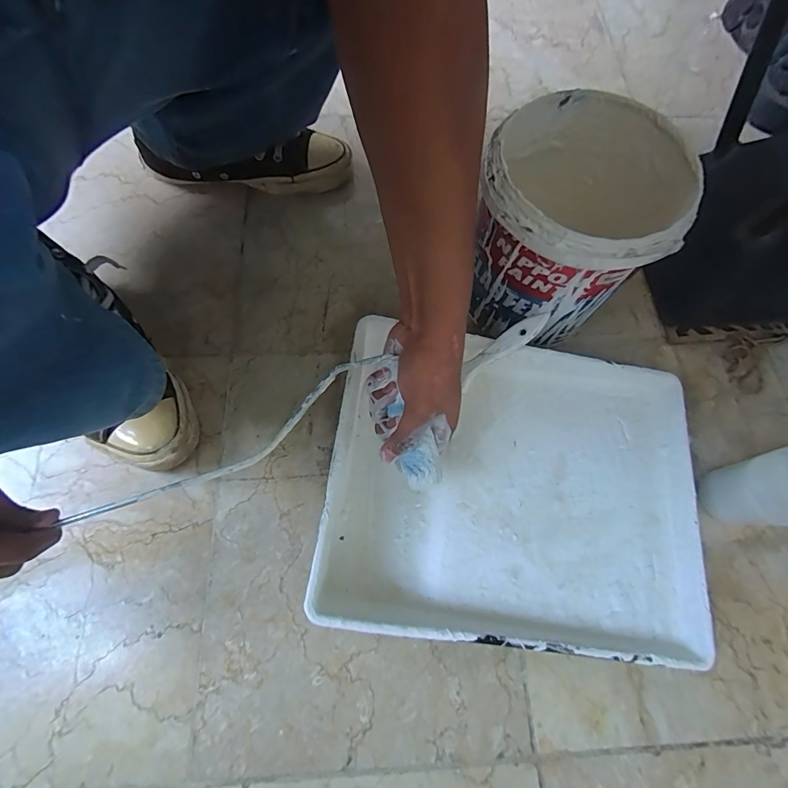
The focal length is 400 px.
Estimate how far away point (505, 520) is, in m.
0.358
